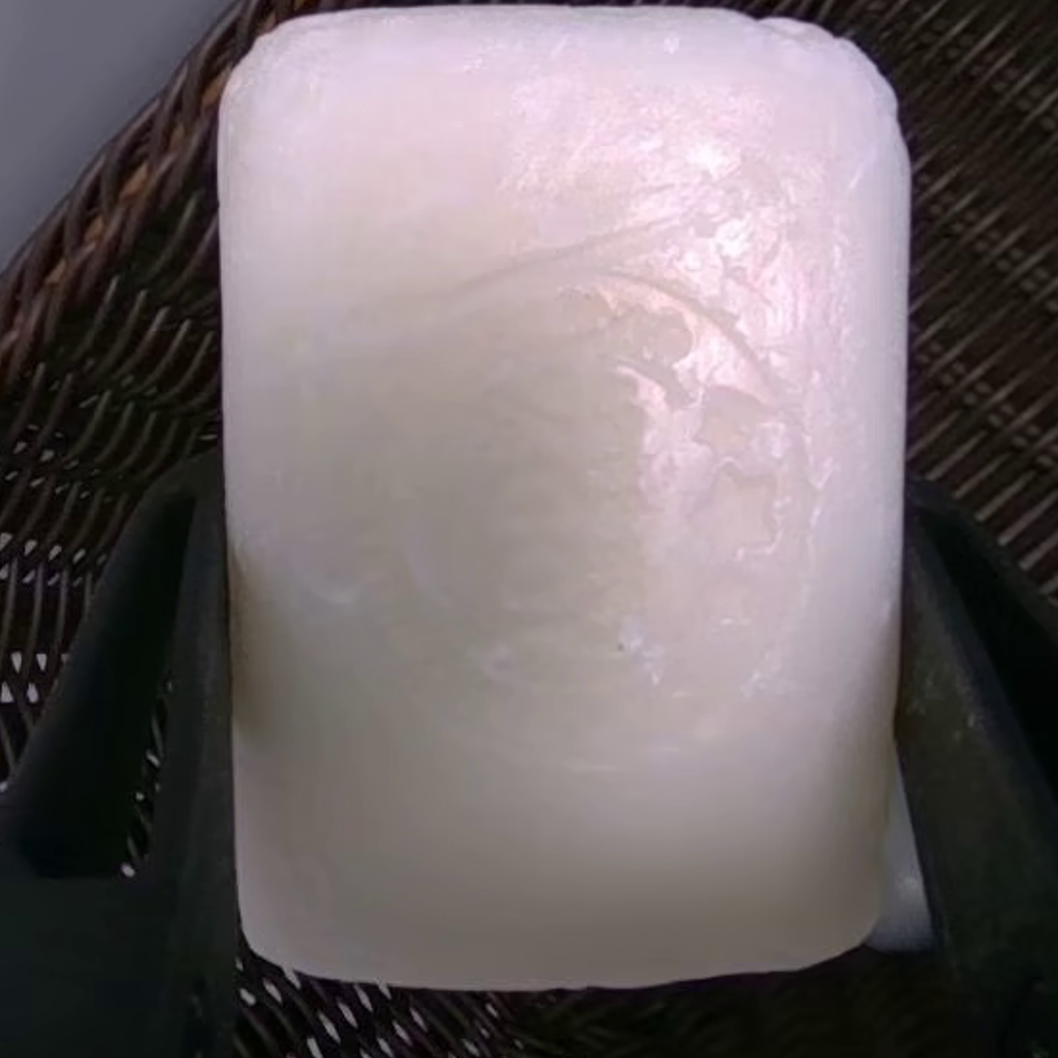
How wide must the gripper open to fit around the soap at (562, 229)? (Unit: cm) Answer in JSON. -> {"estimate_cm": 6.3}
